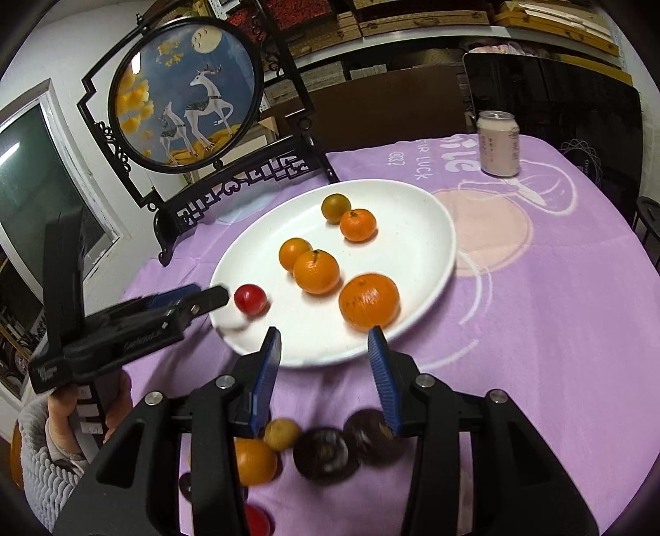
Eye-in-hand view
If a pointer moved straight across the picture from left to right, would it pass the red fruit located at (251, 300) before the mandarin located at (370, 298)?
Yes

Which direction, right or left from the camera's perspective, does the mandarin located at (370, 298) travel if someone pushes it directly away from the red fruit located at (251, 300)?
Right

